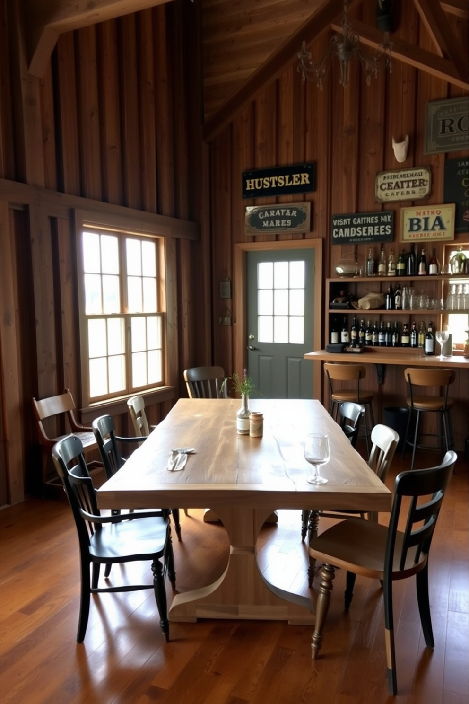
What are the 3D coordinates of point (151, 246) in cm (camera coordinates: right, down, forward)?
(-92, -116, 558)

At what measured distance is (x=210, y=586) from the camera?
2.60 metres

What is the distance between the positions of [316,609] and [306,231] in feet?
14.0

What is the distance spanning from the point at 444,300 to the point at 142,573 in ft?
12.9

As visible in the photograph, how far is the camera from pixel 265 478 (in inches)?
87.6

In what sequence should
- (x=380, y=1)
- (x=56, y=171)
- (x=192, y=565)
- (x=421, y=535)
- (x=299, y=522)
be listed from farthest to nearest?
(x=380, y=1), (x=56, y=171), (x=299, y=522), (x=192, y=565), (x=421, y=535)

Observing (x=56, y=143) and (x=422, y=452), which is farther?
(x=422, y=452)

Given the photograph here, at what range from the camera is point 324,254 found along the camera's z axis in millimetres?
5723

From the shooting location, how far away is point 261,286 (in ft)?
20.3

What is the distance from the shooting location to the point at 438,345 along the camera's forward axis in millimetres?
5250

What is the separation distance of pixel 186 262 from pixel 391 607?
185 inches

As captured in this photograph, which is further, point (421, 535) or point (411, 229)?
point (411, 229)

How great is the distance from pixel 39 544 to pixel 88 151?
3.34 metres

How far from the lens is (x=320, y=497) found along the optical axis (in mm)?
2076

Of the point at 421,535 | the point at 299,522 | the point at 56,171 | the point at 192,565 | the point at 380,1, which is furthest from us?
the point at 380,1

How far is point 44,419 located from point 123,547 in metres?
2.17

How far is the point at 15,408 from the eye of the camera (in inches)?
155

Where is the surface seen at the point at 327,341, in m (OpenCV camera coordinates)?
(1.04, -0.12, 5.67)

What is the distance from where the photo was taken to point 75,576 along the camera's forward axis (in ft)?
9.72

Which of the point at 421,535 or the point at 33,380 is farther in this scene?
the point at 33,380

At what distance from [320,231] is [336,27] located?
211cm

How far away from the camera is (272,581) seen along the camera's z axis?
9.27 ft

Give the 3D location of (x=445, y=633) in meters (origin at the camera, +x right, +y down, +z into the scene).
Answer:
(0.99, 1.33, 2.40)
